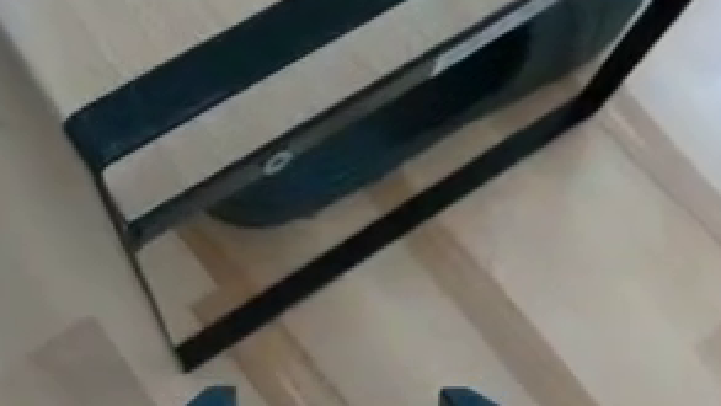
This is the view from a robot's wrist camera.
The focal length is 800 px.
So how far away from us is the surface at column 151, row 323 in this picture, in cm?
29.1
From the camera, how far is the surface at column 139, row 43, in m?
0.166
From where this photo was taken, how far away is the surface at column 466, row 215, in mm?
326
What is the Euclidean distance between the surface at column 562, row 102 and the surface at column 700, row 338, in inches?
4.3
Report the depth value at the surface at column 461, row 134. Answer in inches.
13.3
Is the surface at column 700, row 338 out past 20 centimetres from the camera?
Yes
